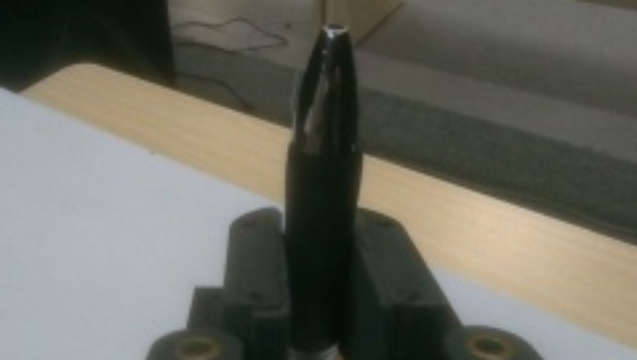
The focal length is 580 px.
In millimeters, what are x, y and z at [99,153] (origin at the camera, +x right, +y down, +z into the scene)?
(-160, -19, 410)

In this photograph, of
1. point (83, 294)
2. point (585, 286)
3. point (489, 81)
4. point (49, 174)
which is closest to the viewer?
point (83, 294)

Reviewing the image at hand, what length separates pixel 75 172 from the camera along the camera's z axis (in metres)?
0.394

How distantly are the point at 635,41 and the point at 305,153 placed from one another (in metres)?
2.226

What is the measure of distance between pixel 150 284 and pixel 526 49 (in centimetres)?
187.7

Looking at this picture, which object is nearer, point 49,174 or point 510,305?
point 510,305

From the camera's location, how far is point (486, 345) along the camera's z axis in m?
0.071

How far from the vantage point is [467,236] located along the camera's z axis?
383 mm

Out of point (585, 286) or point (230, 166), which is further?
point (230, 166)

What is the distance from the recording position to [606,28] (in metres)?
2.090

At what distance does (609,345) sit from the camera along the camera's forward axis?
0.295 metres

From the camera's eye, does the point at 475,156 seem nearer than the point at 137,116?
No

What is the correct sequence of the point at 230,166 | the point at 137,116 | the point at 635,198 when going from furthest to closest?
the point at 635,198 → the point at 137,116 → the point at 230,166

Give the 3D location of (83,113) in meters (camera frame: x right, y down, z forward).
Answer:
(-0.203, -0.057, 0.486)

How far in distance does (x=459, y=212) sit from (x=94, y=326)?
244mm

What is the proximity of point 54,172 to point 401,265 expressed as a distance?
1.207 ft

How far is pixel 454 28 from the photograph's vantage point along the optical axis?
2.076 m

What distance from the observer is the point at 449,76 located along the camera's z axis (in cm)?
184.0

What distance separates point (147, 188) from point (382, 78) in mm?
1504

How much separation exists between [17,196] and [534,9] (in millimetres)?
2154

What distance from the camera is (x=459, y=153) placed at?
154.7cm

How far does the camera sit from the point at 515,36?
2043 mm

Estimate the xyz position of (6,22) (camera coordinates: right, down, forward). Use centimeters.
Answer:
(-52.8, -26.6, 94.5)
